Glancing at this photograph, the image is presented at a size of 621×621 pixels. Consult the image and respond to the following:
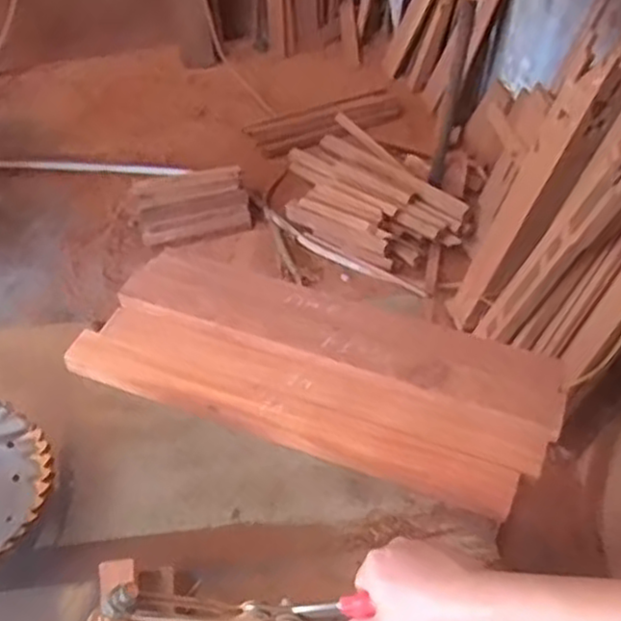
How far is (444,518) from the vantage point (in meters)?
0.82

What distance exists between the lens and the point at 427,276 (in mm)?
2337

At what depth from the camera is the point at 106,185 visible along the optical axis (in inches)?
106.06

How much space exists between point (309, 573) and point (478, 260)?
1596 millimetres

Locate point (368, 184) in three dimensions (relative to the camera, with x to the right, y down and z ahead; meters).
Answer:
(0.182, -0.381, 2.496)

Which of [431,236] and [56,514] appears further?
[431,236]

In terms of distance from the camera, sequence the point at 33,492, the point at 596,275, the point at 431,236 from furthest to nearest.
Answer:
1. the point at 431,236
2. the point at 596,275
3. the point at 33,492

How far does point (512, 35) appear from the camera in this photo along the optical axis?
8.746 ft

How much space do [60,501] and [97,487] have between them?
45 millimetres

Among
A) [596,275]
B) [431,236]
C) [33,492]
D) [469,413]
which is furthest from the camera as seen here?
[431,236]

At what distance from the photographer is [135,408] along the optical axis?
0.91 m

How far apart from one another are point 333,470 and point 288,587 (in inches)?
7.35

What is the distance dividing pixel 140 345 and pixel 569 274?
43.18 inches

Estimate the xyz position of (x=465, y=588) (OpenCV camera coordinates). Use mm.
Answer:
(113, 202, 507)

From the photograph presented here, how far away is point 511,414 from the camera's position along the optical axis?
33.94 inches

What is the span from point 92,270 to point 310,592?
1.85m

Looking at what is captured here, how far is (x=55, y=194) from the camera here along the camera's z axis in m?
2.63

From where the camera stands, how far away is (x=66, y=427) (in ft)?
2.88

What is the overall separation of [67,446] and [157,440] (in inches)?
4.25

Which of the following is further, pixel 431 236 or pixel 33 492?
pixel 431 236

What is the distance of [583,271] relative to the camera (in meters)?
1.66

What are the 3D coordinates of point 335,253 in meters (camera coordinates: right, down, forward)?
(0.075, -0.158, 2.377)
